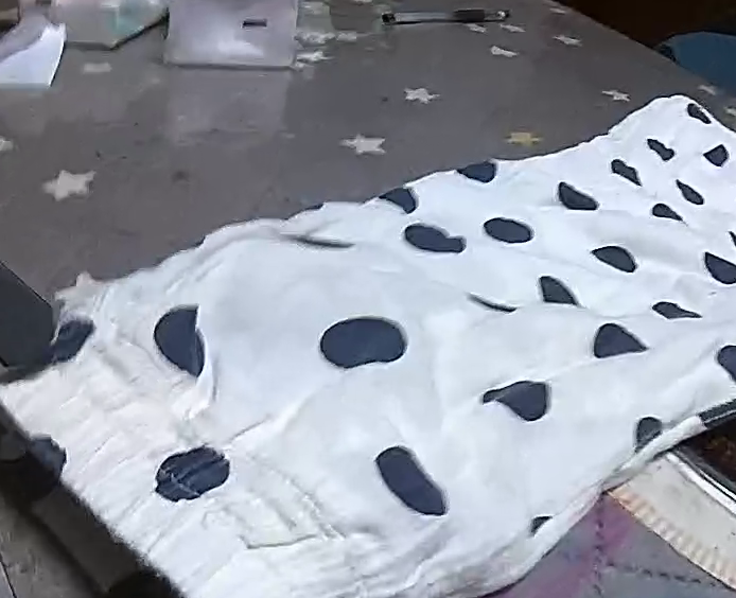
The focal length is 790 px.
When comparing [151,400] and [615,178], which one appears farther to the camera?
[615,178]

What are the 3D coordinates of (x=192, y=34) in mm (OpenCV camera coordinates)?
(-111, -176, 487)

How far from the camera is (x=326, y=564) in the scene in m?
0.171

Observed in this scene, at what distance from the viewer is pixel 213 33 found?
488mm

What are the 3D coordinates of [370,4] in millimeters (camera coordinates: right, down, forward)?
(5, -274, 694)

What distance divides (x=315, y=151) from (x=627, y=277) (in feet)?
0.573

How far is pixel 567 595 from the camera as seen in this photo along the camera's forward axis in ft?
0.696

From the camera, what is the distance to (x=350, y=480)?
0.189 m

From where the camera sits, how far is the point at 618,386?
260 mm

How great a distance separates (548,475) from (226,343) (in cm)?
10.2

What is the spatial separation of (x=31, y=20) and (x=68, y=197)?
0.683 ft

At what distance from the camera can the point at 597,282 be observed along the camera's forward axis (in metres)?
0.333

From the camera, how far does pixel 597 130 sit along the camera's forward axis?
0.516m

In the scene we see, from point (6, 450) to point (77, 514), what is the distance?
37 mm

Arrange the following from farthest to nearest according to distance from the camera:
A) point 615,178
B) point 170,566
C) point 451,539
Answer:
point 615,178 > point 451,539 > point 170,566

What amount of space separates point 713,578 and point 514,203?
206 millimetres

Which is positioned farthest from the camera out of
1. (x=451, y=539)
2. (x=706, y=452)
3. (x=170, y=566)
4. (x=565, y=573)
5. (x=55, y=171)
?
(x=55, y=171)

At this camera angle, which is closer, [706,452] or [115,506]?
[115,506]

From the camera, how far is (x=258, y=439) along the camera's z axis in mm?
195

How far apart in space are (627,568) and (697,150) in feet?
1.133

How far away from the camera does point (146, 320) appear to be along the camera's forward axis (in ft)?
0.715

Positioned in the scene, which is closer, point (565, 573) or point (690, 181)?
point (565, 573)

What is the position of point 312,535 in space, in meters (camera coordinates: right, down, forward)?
(-0.013, 0.054, 0.175)
